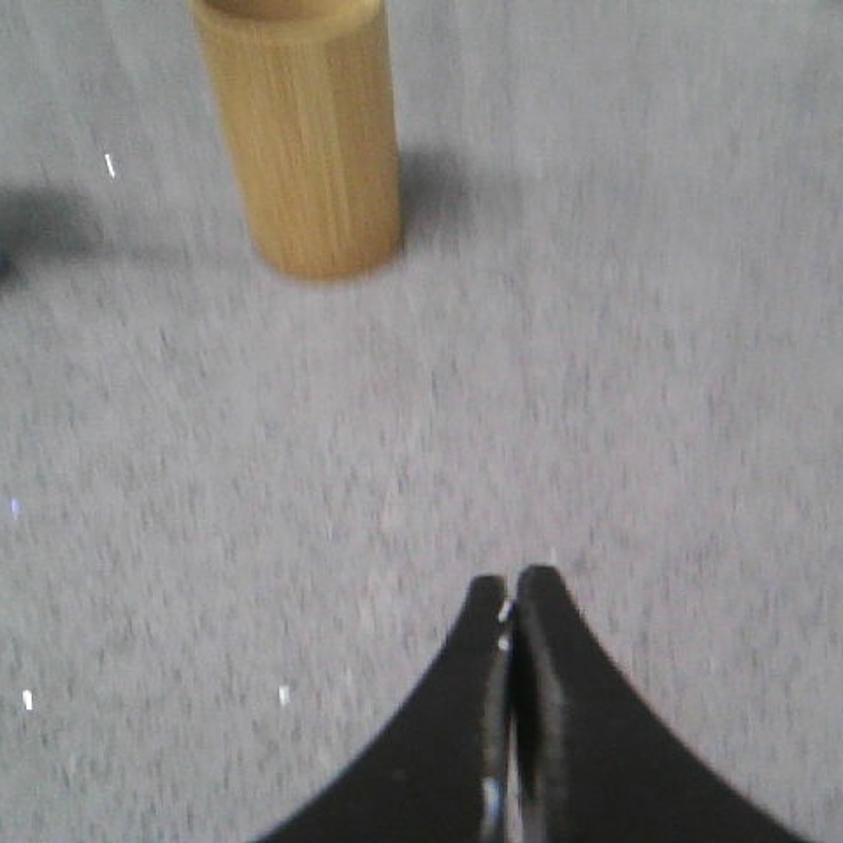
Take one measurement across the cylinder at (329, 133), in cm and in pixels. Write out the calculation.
Physical size ~ 7.6 cm
Opposite edges: (226, 142), (394, 128)
Size in the image = sqrt((394 - 226)**2 + (142 - 128)**2) = 169 px
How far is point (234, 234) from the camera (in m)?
0.461
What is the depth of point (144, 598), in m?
0.327
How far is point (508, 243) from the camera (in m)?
0.469
